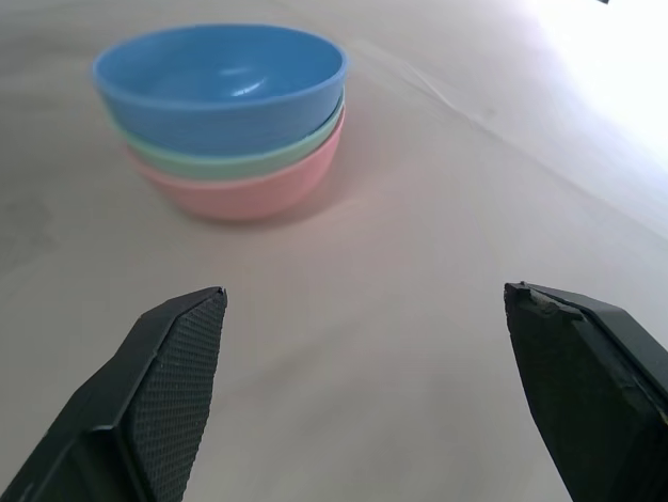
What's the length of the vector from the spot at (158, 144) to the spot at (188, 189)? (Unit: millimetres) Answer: 27
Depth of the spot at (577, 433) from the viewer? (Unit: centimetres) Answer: 7.2
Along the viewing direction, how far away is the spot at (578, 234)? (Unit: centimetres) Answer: 28.8
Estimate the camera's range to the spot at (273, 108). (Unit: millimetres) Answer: 207
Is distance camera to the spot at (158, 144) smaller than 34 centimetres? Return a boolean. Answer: true
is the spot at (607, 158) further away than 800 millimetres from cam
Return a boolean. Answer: false
